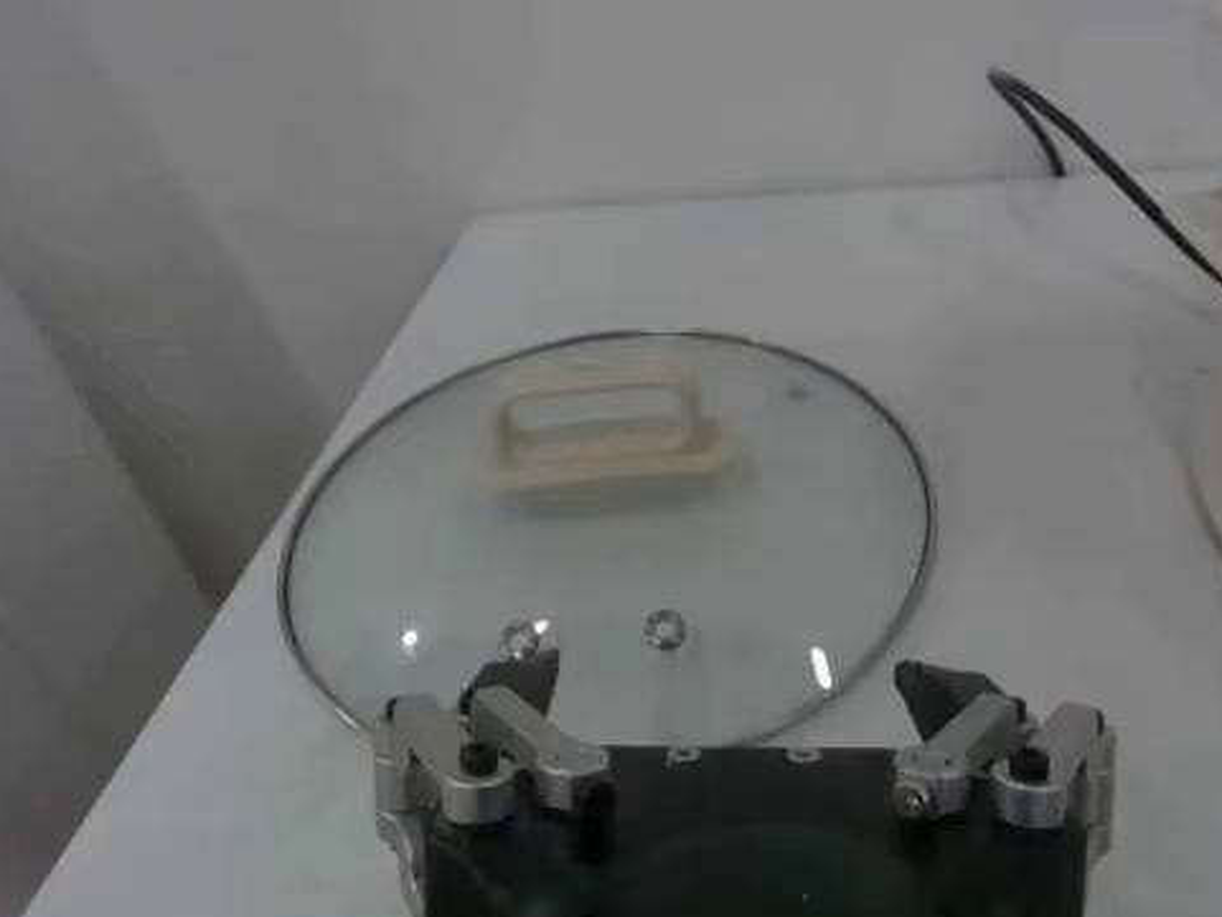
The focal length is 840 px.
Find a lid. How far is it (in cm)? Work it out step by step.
Pixel: (644, 501)
Opposite edges: (300, 515), (929, 554)
Size in the image = √((929 - 300)² + (554 - 515)²) = 630 px
True size ≈ 27.4 cm
Distance = focal length × true size / size in the image = 840 × 27.4 / 630 = 36.5 cm
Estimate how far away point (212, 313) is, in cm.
71.2
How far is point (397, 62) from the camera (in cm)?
58.1
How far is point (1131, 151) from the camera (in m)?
0.617
